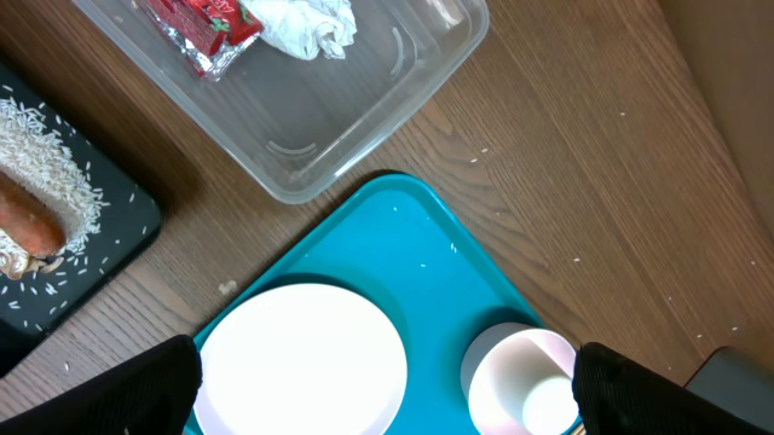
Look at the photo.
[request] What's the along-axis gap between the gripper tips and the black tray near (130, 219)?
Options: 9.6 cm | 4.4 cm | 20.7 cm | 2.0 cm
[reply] 20.7 cm
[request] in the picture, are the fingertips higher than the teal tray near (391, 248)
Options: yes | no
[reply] no
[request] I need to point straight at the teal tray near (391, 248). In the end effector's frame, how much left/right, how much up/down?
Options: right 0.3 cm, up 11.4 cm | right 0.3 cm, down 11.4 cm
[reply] right 0.3 cm, down 11.4 cm
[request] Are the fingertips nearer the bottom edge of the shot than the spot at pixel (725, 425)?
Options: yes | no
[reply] no
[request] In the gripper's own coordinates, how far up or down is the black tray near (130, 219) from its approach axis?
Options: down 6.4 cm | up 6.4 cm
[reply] down 6.4 cm
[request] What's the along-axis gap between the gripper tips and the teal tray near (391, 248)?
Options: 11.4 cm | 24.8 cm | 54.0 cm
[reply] 24.8 cm
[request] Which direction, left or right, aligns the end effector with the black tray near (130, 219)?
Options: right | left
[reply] left
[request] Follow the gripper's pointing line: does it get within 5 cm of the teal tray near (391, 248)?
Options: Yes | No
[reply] No
